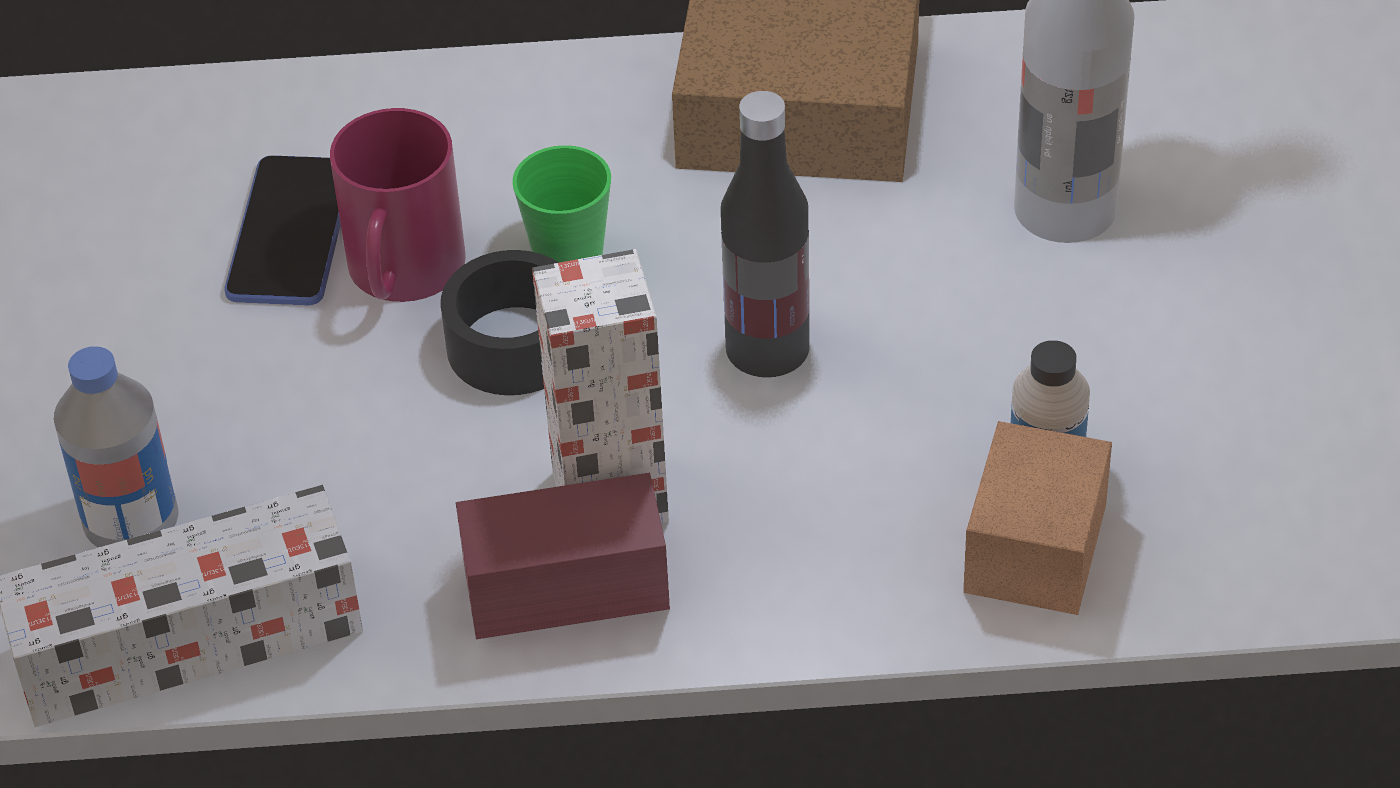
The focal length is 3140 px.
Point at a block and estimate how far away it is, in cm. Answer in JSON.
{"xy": [563, 555], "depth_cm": 202.7}
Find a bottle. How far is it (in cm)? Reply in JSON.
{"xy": [765, 248], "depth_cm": 212.3}
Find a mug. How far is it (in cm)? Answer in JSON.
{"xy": [401, 222], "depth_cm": 222.1}
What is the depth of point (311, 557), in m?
2.023
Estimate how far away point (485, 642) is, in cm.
206.5
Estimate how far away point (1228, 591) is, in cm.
207.4
